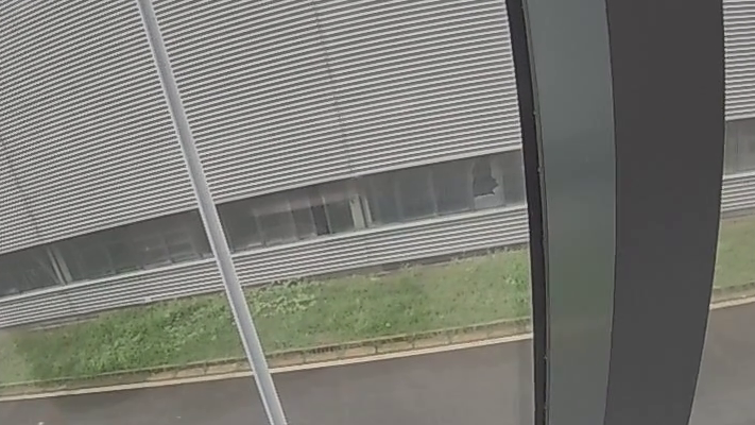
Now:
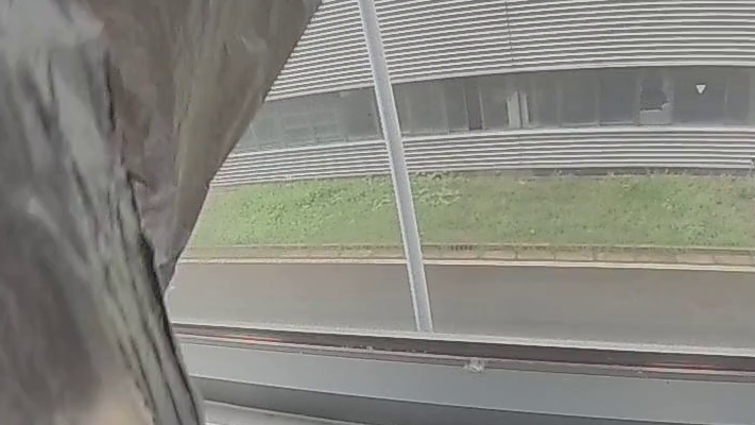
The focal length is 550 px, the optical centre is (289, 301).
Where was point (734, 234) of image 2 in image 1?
out of view
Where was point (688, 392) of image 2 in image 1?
out of view
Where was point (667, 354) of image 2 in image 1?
out of view
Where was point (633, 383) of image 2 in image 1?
out of view
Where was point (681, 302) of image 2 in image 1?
out of view
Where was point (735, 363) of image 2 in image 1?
out of view
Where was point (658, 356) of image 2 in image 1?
out of view
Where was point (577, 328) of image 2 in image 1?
out of view
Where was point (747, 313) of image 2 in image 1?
out of view
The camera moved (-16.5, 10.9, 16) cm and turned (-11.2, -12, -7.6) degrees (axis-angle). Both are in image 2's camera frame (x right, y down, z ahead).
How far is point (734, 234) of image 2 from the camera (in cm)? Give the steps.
Same point in image 1: out of view, so can't triangulate
Estimated depth ≈ 39.8 cm
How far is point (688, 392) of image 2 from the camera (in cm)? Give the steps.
Same point in image 1: out of view, so can't triangulate
Estimated depth ≈ 43.3 cm
